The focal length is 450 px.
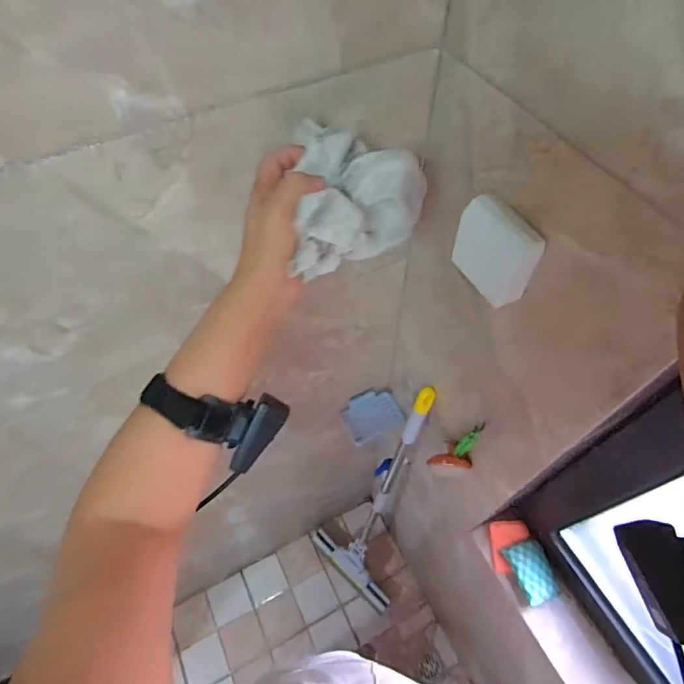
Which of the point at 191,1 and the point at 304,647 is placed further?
the point at 304,647

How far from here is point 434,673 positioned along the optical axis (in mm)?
1465

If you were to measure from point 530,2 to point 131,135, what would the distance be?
13.09 inches

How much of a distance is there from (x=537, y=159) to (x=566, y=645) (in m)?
0.890

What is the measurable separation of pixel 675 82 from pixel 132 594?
0.475 m

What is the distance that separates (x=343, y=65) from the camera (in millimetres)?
413

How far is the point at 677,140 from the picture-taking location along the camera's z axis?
0.291 meters

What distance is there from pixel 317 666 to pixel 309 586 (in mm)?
1289

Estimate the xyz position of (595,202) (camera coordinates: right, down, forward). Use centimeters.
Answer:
(20.4, -11.2, 36.3)

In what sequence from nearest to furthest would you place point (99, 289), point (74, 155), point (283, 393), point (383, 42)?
point (74, 155) < point (383, 42) < point (99, 289) < point (283, 393)

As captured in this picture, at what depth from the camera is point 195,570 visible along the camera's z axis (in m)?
1.597

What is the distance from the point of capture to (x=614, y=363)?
1.364 feet

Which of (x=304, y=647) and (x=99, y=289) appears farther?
(x=304, y=647)

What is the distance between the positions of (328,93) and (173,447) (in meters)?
0.345

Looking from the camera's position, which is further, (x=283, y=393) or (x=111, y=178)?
(x=283, y=393)

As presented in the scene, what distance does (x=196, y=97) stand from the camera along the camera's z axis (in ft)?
1.239

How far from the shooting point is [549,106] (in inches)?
14.38

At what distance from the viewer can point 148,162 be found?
15.75 inches

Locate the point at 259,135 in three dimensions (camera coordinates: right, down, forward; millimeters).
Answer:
(-80, -200, 439)

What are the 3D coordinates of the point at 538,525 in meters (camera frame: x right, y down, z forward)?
(0.394, 0.368, 0.900)

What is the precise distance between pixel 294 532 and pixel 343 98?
159.5 centimetres

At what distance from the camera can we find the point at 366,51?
0.412 meters

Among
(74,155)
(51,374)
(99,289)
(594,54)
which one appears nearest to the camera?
(594,54)
